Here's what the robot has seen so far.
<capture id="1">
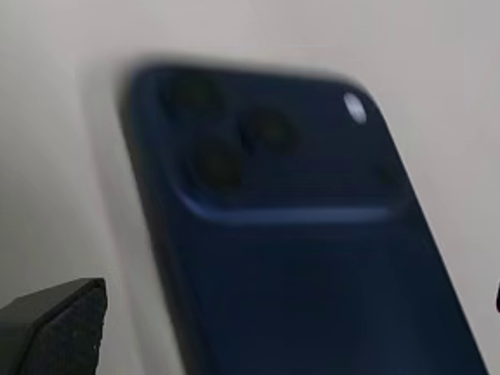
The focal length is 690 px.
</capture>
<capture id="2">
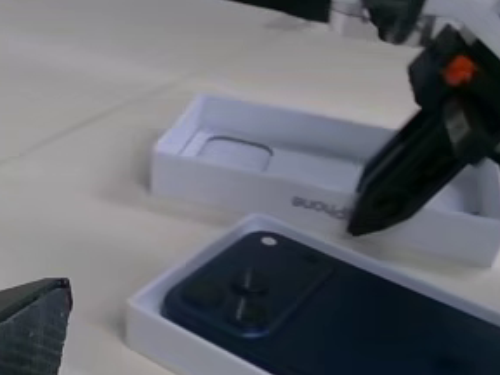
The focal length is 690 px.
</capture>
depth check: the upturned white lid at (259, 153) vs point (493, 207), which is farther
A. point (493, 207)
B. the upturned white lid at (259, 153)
B
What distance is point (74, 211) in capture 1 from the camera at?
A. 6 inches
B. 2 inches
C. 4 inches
A
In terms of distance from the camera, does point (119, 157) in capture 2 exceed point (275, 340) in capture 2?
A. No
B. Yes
B
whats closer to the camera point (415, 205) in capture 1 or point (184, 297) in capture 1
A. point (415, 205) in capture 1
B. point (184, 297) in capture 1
B
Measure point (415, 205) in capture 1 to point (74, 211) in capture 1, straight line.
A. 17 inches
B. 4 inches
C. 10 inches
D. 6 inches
B
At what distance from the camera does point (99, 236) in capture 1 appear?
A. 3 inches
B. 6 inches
B
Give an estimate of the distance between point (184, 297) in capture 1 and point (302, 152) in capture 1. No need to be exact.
2 inches.
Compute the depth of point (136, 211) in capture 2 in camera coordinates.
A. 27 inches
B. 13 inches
B
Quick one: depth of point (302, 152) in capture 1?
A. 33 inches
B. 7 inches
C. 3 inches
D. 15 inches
B
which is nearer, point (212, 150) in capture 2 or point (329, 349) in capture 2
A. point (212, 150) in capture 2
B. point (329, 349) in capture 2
B
